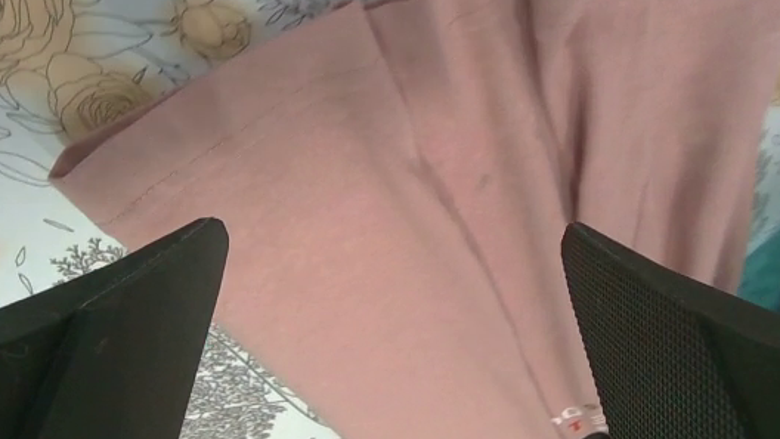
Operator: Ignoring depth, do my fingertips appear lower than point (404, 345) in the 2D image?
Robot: No.
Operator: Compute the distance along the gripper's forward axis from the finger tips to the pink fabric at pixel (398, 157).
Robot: The pink fabric at pixel (398, 157) is 50 millimeters ahead.
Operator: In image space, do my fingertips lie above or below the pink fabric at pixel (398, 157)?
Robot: In the frame, the fingertips are below the pink fabric at pixel (398, 157).
